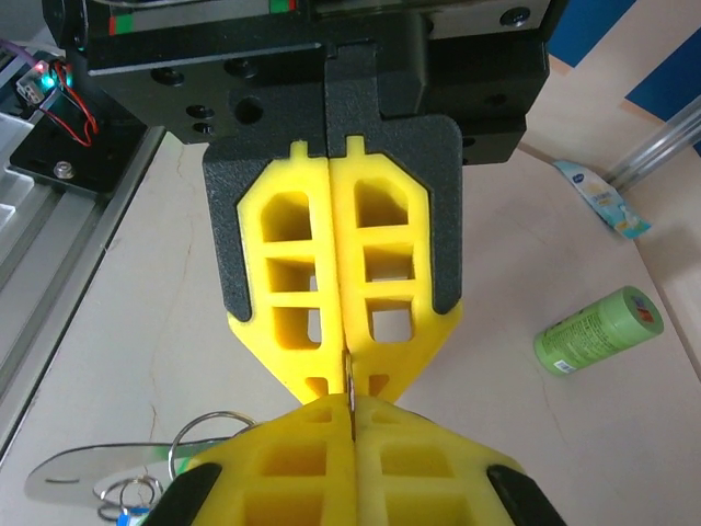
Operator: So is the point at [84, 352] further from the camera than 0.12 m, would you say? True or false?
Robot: true
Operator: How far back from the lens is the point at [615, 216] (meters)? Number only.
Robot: 0.683
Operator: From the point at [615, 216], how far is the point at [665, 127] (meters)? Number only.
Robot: 0.182
